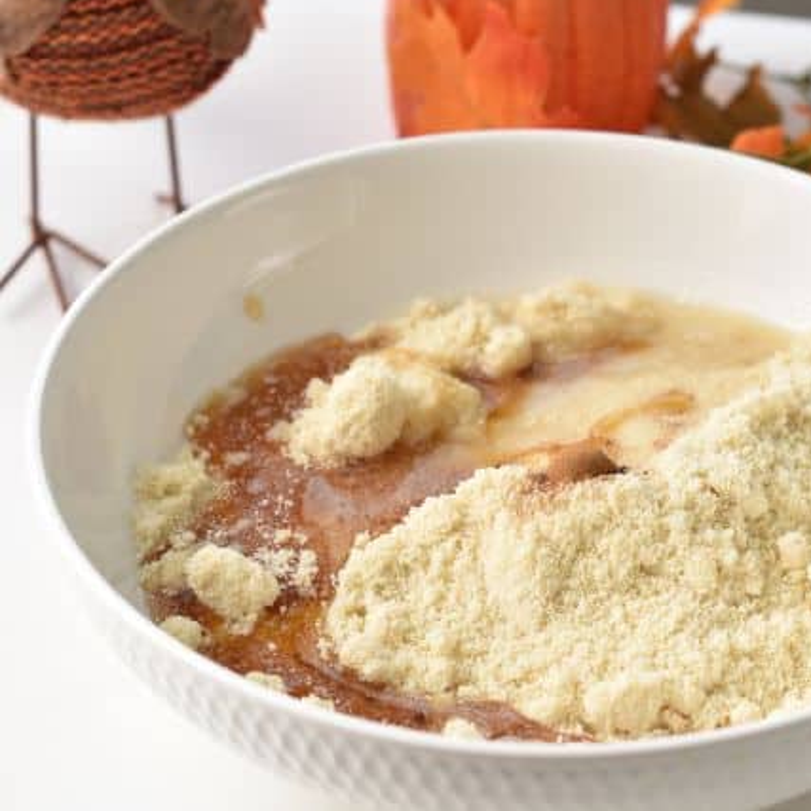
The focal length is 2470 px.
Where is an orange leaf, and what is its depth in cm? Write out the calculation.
Pixel: (468, 75)
Endpoints: (390, 54), (576, 116)
Span in pixels = √((576 − 390)² + (116 − 54)²) = 196 px
Actual span ≈ 7.3 cm
Depth = focal length × actual span / span in pixels = 2470 × 7.3 / 196 = 92.0 cm
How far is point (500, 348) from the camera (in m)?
0.819
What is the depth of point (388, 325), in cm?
84.9
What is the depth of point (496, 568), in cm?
71.5
